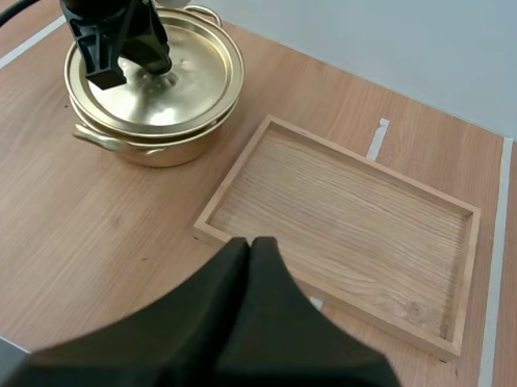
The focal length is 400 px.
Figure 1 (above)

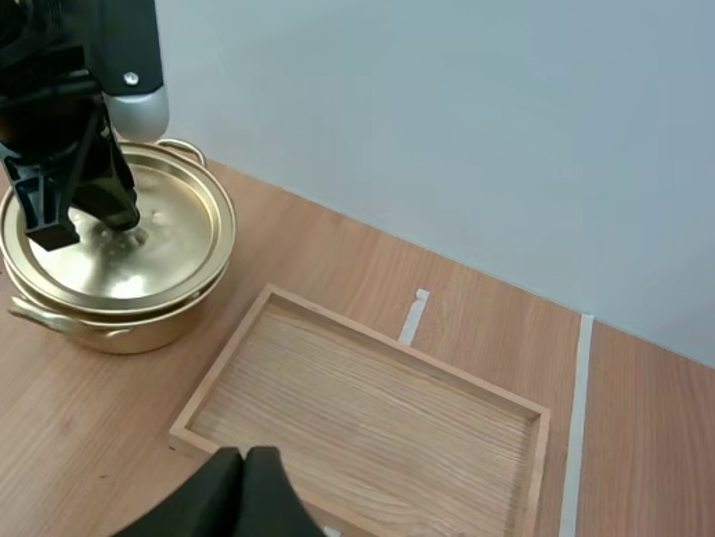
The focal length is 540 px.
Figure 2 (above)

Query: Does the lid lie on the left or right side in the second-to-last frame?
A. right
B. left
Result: B
